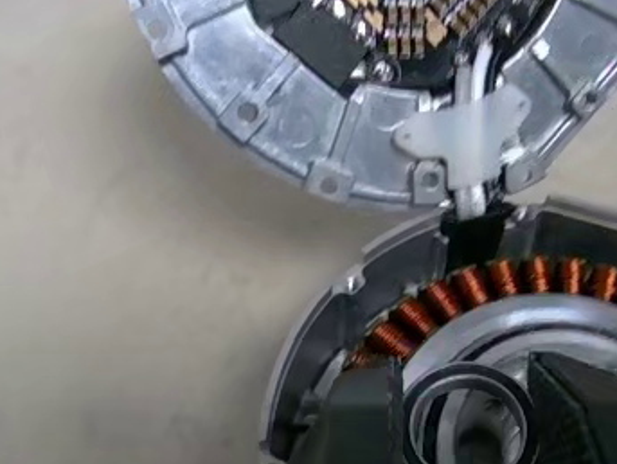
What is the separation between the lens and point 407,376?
107 millimetres

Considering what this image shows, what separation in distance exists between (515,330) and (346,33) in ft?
0.18

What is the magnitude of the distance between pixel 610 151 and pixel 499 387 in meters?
0.09

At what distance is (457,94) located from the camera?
118 mm

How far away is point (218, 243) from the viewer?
0.15m

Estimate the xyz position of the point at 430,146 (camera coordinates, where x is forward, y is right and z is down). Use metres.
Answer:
(0.117, 0.020, -0.014)

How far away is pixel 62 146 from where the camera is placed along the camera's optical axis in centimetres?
17.1

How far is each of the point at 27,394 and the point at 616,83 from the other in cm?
11.9

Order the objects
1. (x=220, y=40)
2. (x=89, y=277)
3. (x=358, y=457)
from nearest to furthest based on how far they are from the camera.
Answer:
(x=358, y=457), (x=220, y=40), (x=89, y=277)

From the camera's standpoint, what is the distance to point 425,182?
119 millimetres

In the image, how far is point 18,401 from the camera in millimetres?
133

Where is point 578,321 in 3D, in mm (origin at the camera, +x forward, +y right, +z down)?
(110, 44, 14)

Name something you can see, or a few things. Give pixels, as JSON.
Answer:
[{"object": "small dark ring", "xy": [472, 434]}, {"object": "short white cable", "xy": [481, 69]}]

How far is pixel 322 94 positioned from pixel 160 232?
0.06 m

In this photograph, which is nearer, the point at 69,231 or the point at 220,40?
the point at 220,40

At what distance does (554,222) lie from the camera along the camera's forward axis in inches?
4.78

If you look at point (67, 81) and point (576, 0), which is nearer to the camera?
point (576, 0)

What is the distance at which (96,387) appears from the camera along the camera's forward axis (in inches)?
5.28
